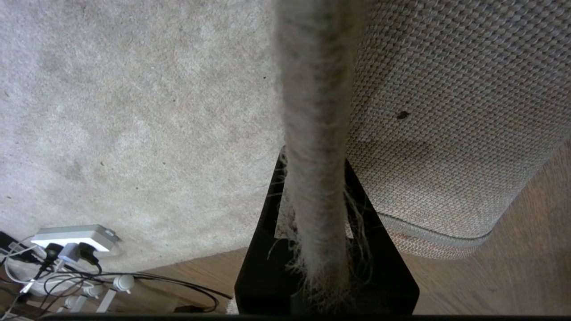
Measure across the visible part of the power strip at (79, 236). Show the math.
Actual size ≈ 17.7 cm
Edge pixels: (36, 233), (121, 239)
Apparent size = sqrt((121 - 36)^2 + (239 - 233)^2) = 85 px
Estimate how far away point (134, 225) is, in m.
0.53
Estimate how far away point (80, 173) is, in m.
0.42
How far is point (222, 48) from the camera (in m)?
0.25
